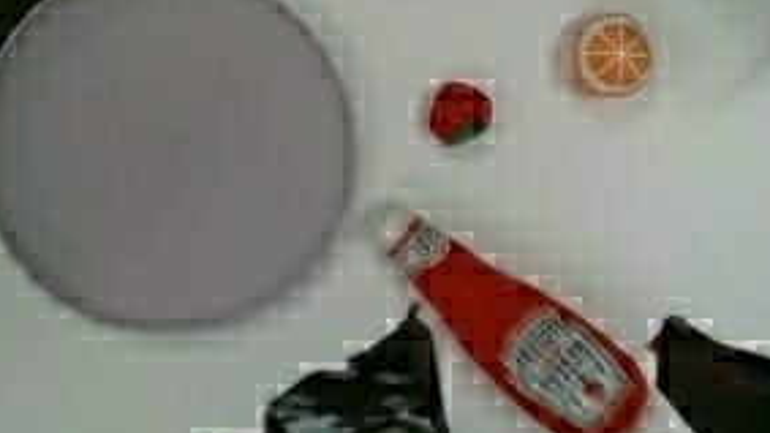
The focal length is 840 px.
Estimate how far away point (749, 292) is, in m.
0.59
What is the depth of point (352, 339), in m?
0.58
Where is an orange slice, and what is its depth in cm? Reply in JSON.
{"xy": [613, 53], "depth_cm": 58.1}
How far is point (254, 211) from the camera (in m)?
0.57
